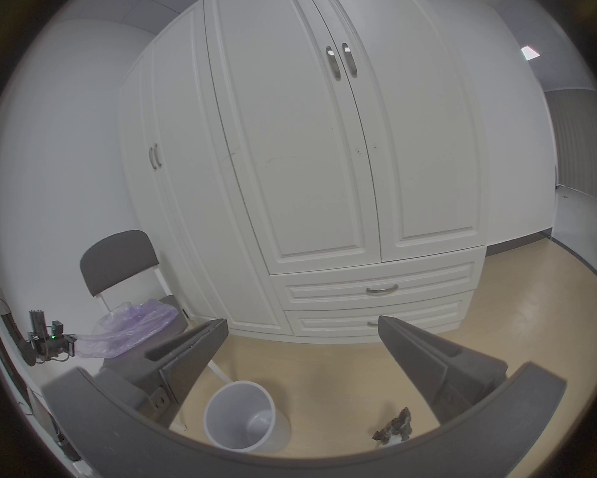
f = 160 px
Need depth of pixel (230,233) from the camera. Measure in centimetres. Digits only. 58.2
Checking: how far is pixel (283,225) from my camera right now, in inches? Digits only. 20.4
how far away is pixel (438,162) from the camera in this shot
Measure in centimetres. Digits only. 33.6
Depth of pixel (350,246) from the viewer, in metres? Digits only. 0.494
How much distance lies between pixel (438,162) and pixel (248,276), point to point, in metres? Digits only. 0.750
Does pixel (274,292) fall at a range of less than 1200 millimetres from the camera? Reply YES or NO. YES
